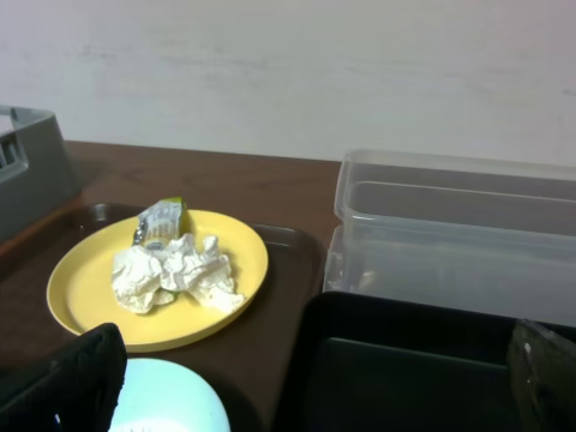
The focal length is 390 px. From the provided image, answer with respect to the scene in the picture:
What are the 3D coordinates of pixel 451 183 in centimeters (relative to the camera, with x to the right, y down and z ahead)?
(16.0, -3.2, 37.0)

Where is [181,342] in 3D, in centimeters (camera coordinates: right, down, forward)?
(-7.9, 9.5, 29.5)

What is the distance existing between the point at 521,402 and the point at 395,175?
1.016 ft

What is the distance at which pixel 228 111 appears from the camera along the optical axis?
23.80 inches

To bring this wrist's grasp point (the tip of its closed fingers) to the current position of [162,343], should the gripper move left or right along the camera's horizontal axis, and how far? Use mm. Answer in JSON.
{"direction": "left", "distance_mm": 96}

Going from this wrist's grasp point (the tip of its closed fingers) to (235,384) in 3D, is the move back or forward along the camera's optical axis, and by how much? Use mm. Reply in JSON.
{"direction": "forward", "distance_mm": 180}

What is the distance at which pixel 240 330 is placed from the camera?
0.317 metres

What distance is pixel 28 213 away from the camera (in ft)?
1.476

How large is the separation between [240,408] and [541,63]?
0.553 meters

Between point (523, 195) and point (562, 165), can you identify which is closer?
point (523, 195)

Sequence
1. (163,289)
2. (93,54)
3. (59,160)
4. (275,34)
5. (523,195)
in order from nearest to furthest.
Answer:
1. (163,289)
2. (523,195)
3. (59,160)
4. (275,34)
5. (93,54)

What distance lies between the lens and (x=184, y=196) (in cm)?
51.6

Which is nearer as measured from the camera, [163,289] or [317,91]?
[163,289]

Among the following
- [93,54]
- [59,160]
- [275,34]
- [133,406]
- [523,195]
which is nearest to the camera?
[133,406]

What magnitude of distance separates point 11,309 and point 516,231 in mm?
454

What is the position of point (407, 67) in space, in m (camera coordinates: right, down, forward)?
(0.166, -0.206, 0.530)

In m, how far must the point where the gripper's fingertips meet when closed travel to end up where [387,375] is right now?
0.213

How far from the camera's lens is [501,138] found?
1.824 ft

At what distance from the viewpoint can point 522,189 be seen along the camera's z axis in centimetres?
36.2

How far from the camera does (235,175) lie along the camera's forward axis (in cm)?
56.6

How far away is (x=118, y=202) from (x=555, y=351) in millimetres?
503

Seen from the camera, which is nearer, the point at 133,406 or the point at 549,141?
the point at 133,406

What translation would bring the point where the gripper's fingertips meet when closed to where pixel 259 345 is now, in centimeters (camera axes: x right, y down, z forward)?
(-2.6, 6.6, 21.0)

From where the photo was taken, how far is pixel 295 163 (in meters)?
0.606

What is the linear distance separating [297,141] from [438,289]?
344mm

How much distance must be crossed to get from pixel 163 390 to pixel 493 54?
54.6 centimetres

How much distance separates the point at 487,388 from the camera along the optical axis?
26.8cm
